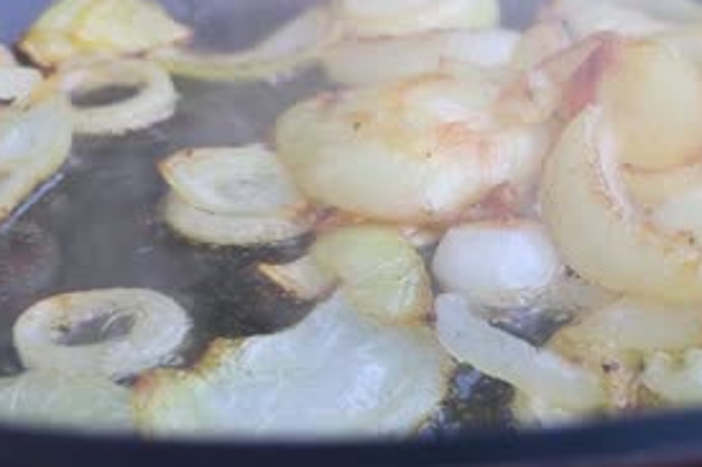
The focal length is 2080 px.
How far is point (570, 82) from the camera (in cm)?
36.3
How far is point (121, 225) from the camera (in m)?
0.363
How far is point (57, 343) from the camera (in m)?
0.330
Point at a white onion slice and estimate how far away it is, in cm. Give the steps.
Location: (302, 384)
Opposite edges: (134, 404), (445, 363)
Apparent size = √((445 - 134)² + (404 - 363)²) = 314 px
Physical size ≈ 4.7 cm
Distance from the camera = focal length · physical size / apparent size = 2080 · 4.7 / 314 = 31.1 cm
